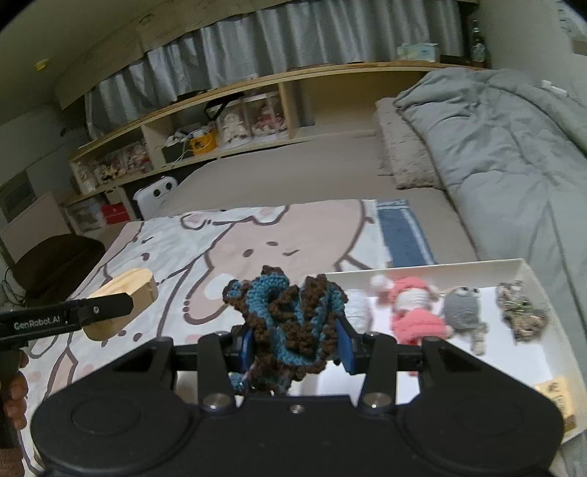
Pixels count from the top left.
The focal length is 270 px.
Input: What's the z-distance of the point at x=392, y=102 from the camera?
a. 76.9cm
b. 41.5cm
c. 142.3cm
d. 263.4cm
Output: a
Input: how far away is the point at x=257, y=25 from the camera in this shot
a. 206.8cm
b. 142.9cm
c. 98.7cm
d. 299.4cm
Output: c
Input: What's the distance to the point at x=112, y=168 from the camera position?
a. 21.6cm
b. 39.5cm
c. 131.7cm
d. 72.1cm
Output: c
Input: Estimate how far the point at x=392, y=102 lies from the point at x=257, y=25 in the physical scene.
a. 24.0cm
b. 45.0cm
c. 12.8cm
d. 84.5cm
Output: d
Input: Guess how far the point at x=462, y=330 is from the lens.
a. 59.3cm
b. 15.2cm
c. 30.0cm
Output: c
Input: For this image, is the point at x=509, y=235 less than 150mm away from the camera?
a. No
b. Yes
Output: a
